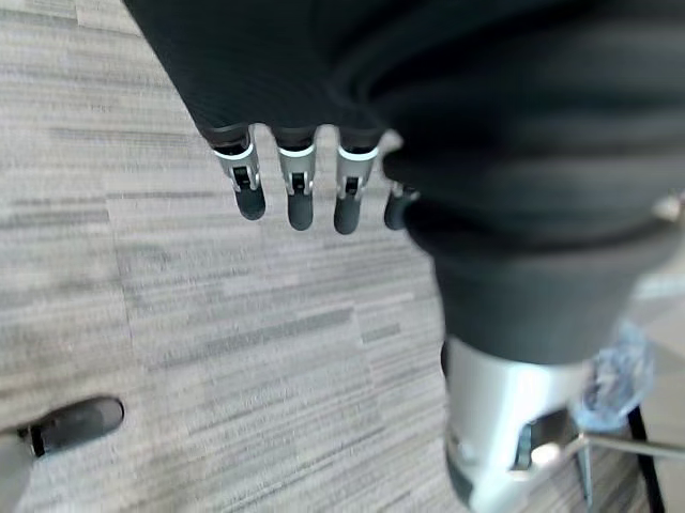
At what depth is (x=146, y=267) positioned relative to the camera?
1.703 ft

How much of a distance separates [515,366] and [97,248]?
59.3cm

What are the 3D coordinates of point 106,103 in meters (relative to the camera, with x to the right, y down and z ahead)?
(-0.379, -0.269, 0.523)

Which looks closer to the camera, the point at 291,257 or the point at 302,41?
the point at 302,41

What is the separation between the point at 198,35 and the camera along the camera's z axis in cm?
6.6

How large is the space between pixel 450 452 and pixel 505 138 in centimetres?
8.1

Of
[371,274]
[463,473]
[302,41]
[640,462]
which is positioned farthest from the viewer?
[640,462]

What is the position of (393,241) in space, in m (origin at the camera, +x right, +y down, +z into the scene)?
(0.097, -0.077, 0.746)

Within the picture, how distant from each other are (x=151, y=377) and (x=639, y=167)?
59.3 cm

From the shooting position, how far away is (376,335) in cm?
68.8

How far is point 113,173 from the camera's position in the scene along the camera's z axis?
51.6 cm

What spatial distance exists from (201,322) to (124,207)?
0.210 metres

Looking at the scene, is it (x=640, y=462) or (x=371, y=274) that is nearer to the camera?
(x=371, y=274)

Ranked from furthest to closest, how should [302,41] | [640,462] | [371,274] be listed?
[640,462] > [371,274] > [302,41]

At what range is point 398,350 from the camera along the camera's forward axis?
27.83 inches

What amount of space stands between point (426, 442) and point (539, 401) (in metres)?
0.725

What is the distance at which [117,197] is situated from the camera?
1.685ft

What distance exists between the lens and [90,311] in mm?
482

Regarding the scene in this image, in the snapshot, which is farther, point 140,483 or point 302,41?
point 140,483

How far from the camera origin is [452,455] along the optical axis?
0.296ft

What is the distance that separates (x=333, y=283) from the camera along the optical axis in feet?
2.170

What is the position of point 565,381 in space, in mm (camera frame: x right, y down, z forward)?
(41, 20, 64)

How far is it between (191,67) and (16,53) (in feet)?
2.181
